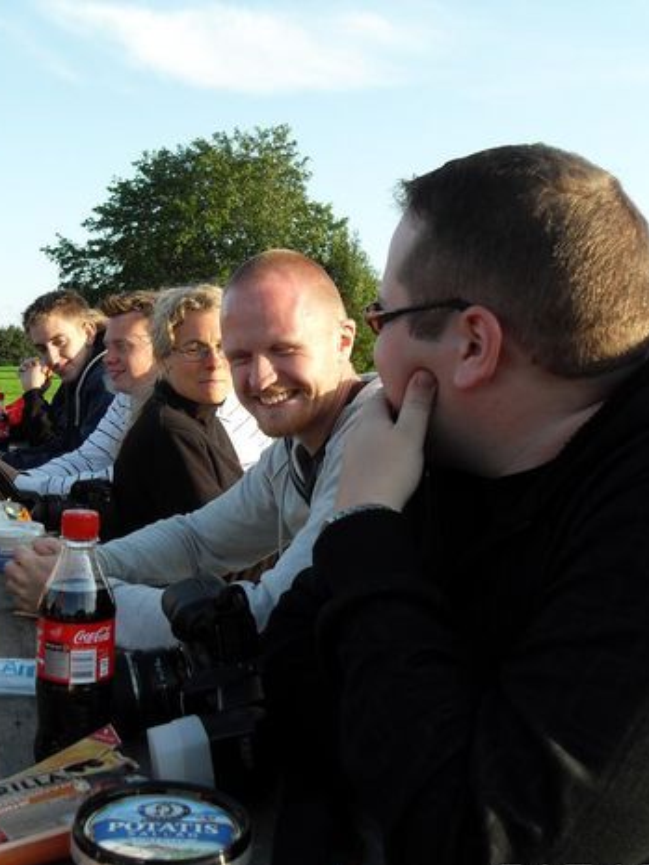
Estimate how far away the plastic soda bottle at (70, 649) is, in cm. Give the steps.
Opposite edges: (75, 510), (75, 743)
Actual size: about 19.6 cm
Apparent size = 743 - 510 = 233 px
Focal length: about 960 px
Distance = focal length * actual size / apparent size = 960 * 19.6 / 233 = 80.8 cm
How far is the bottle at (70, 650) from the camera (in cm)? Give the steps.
Opposite edges: (79, 509), (70, 746)
Actual size: about 19.9 cm
Apparent size = sqrt((79 - 70)^2 + (746 - 509)^2) = 237 px
Distance = focal length * actual size / apparent size = 960 * 19.9 / 237 = 80.6 cm
